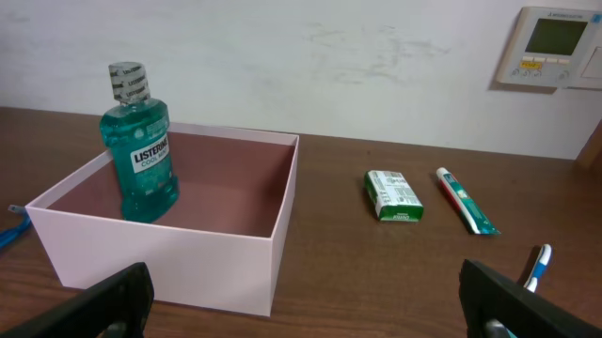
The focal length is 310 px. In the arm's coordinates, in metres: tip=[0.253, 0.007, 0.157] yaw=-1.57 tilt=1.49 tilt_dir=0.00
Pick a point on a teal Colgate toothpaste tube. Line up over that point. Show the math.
Teal Colgate toothpaste tube: at (480, 224)
Where the gripper would land: below the picture
Offset right in the picture ≈ 0.244 m
Offset up in the picture ≈ 0.241 m
Picture right, in the arm's axes = (cos(yaw), sin(yaw)) = (cos(-1.57), sin(-1.57)) = (0.001, -1.000)
Picture up, in the arm's axes = (-sin(yaw), cos(yaw)) = (1.000, 0.001)
Move = offset right × picture right + offset up × picture up = 0.244 × (0.001, -1.000) + 0.241 × (1.000, 0.001) = (0.241, -0.244) m
Target = tip + move = (0.253, 0.007) + (0.241, -0.244) = (0.494, -0.237) m
Distance to move = √(0.241² + (-0.244)²) = 0.343 m
Lined up already (within 0.02 m)? 0.343 ≥ 0.02, so no
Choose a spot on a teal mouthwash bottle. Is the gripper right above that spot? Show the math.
Teal mouthwash bottle: at (134, 123)
Where the gripper would land: below the picture
Offset right in the picture ≈ -0.157 m
Offset up in the picture ≈ 0.210 m
Picture right, in the arm's axes = (cos(yaw), sin(yaw)) = (cos(-1.57), sin(-1.57)) = (0.001, -1.000)
Picture up, in the arm's axes = (-sin(yaw), cos(yaw)) = (1.000, 0.001)
Move = offset right × picture right + offset up × picture up = -0.157 × (0.001, -1.000) + 0.210 × (1.000, 0.001) = (0.210, 0.157) m
Target = tip + move = (0.253, 0.007) + (0.210, 0.157) = (0.463, 0.164) m
Distance to move = √(0.210² + 0.157²) = 0.262 m
Lined up (within 0.02 m)? 0.262 ≥ 0.02, so no
